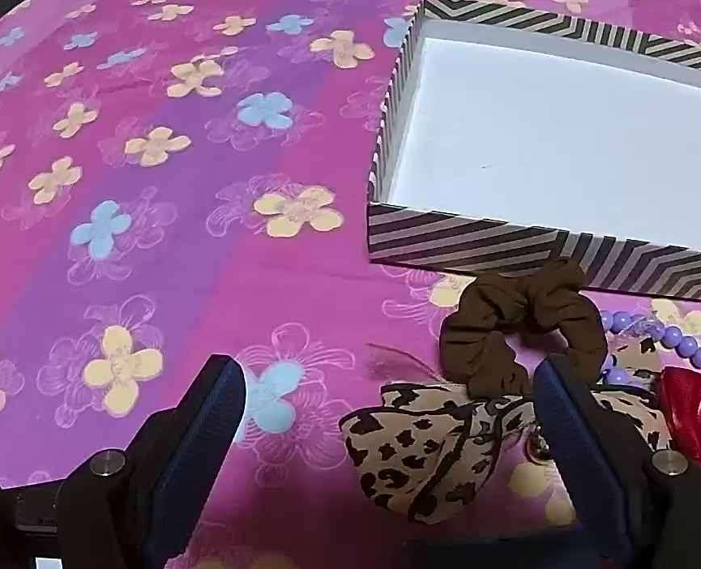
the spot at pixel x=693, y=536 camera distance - 2 inches
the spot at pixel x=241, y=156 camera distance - 11 inches
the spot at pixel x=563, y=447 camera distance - 4 inches
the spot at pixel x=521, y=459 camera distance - 7 inches
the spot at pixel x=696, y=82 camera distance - 12 inches
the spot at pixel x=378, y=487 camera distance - 5 inches
